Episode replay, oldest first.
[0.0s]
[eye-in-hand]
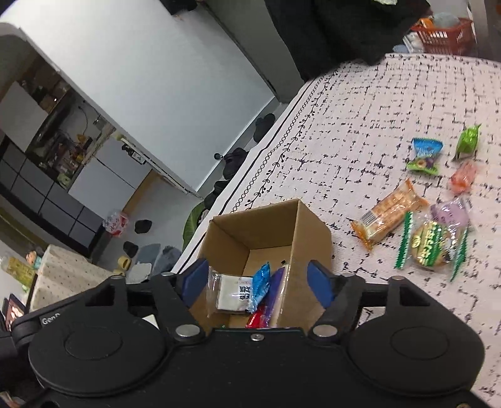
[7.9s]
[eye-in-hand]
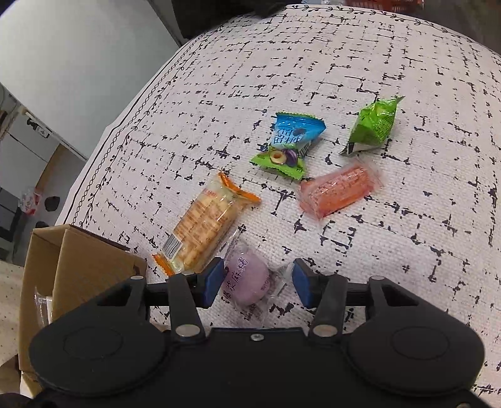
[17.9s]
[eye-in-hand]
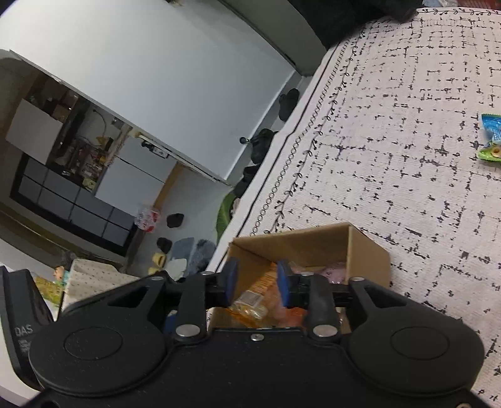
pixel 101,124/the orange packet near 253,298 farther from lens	pixel 101,124
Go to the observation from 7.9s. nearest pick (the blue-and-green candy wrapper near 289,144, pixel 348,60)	the blue-and-green candy wrapper near 289,144
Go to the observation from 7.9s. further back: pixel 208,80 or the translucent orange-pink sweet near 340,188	pixel 208,80
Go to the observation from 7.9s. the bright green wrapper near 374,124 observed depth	147 mm
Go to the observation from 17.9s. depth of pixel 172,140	1165 mm
